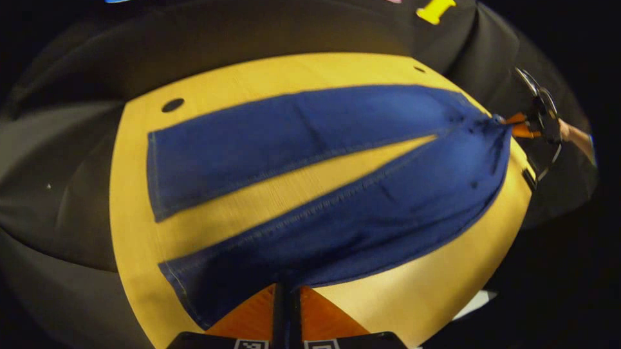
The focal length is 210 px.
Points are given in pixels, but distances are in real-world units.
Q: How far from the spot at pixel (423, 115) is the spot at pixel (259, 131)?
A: ~15.1 inches
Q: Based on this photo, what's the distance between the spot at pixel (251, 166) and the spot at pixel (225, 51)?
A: ~15.9 inches
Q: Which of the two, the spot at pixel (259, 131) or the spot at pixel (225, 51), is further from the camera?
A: the spot at pixel (225, 51)
